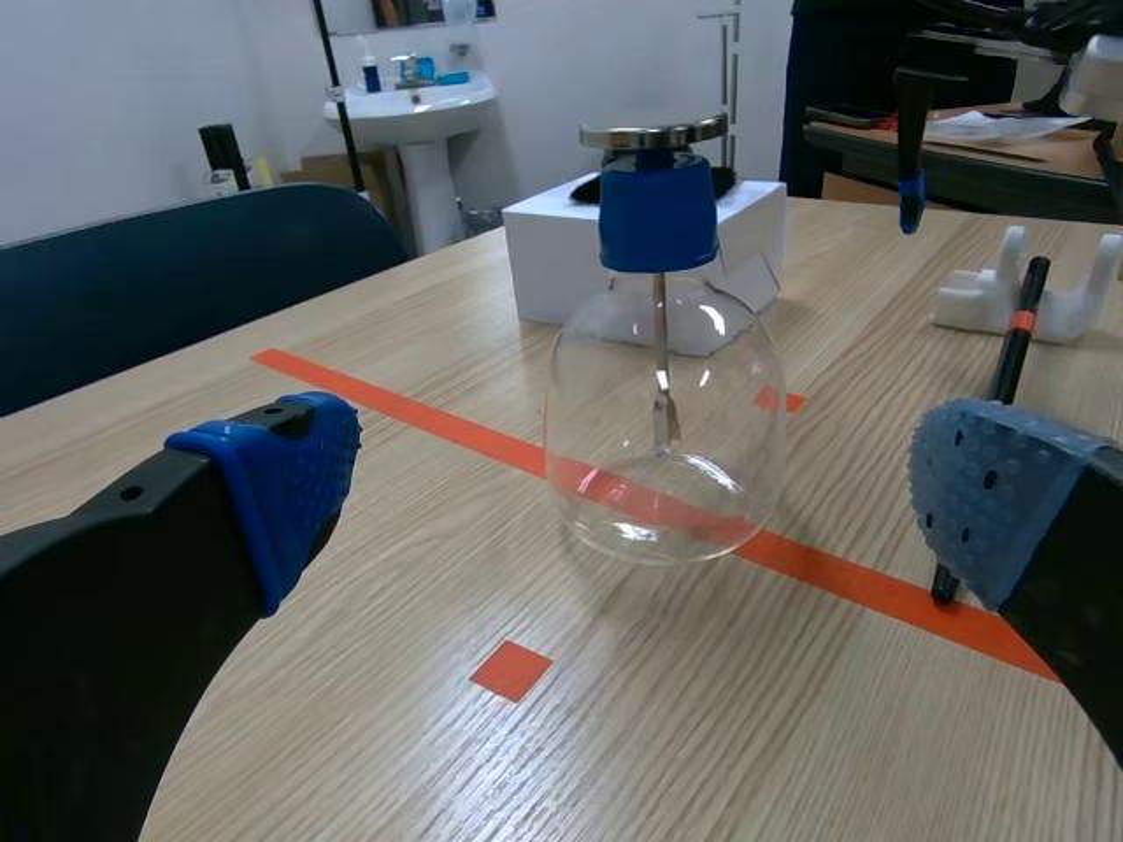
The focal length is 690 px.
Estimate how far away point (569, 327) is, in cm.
25.3
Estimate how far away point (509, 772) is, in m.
0.196
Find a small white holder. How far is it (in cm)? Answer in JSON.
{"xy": [979, 299], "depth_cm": 41.2}
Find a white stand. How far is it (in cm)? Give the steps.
Position in the image: (434, 211)
Opposite edges: (409, 200), (454, 191)
Span in the image = sqrt((454 - 409)^2 + (200 - 191)^2) = 46 px
Actual span ≈ 16.0 cm
Distance = focal length * actual span / span in the image = 690 * 16.0 / 46 = 240.0 cm
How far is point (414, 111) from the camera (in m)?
2.167
